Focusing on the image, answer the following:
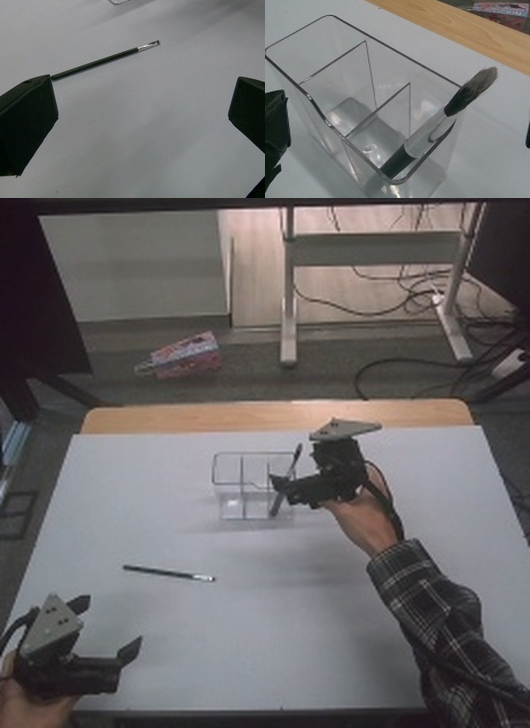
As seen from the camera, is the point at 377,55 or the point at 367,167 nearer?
the point at 367,167

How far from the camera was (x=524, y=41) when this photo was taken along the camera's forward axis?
34.2 cm

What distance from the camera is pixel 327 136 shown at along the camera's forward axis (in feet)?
0.559

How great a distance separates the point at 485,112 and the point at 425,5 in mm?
243

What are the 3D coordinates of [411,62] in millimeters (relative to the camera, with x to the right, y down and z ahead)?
(8, -23, 153)

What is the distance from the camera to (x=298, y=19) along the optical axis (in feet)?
1.208

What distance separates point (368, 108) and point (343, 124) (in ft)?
0.090

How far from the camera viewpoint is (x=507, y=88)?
0.868 ft

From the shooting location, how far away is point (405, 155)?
14.5 cm

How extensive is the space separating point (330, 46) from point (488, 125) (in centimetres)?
15.9

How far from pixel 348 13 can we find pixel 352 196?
0.901ft

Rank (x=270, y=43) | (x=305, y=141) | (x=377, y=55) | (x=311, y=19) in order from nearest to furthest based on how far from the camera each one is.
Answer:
(x=377, y=55) < (x=305, y=141) < (x=270, y=43) < (x=311, y=19)

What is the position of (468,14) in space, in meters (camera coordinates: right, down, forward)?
(0.111, -0.133, 0.391)

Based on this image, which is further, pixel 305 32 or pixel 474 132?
pixel 474 132

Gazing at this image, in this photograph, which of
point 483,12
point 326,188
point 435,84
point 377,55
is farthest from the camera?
point 483,12

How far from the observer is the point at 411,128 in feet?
0.660

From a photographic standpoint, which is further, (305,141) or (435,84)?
(305,141)

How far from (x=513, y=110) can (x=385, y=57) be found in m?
0.148

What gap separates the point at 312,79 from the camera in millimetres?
156

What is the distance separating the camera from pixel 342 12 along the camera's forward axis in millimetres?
375

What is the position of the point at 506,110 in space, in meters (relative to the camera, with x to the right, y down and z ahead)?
(0.105, 0.011, 0.247)

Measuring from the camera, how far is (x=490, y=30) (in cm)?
36.2

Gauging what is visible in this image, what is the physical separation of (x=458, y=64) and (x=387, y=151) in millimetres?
139
